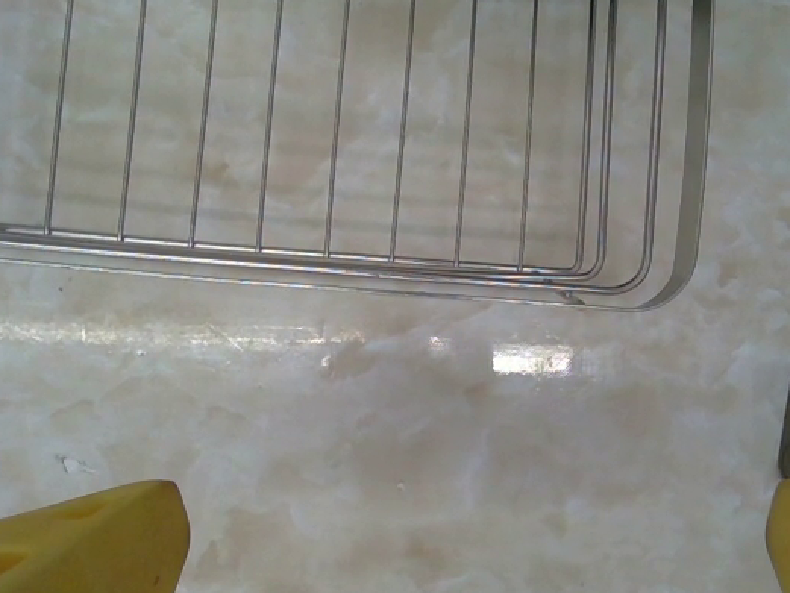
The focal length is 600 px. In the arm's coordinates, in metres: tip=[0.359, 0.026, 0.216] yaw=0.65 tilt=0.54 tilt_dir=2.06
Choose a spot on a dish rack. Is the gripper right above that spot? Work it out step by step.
Dish rack: pixel (229, 100)
Where the gripper would land: (433, 388)
Offset right in the image ≈ -0.102 m
Offset up in the image ≈ 0.142 m
Image right, in the arm's axes = (cos(yaw), sin(yaw)) = (cos(0.65), sin(0.65)) = (0.796, 0.605)
Image up, in the arm's axes = (-sin(yaw), cos(yaw)) = (-0.605, 0.796)
Move = offset right × image right + offset up × image up = -0.102 × (0.796, 0.605) + 0.142 × (-0.605, 0.796) = (-0.167, 0.051) m
New position = tip + move = (0.359, 0.026) + (-0.167, 0.051) = (0.192, 0.077) m
Length of the move = √((-0.167)² + 0.051²) = 0.175 m
Lined up (within 0.02 m)? 0.175 ≥ 0.02, so no
